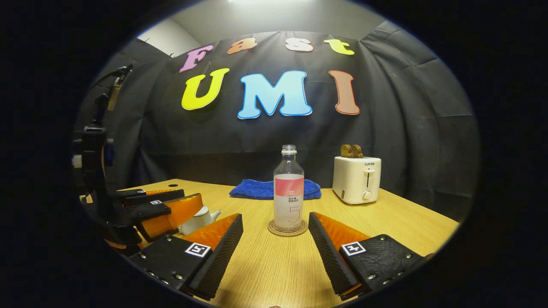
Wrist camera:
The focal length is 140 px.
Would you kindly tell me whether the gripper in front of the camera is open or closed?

The gripper is open, with its two fingers spread apart.

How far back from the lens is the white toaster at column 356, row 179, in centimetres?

35.3 centimetres

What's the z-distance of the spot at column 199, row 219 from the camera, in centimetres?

18.7 centimetres

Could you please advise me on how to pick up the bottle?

Grip it gently around the middle and keep it upright as you lift.

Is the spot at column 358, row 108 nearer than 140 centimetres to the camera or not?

yes

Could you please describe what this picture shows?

A wide-angle view shows a gripper over a wooden table with several household items, in front of a dark curtain decorated with colourful letters.

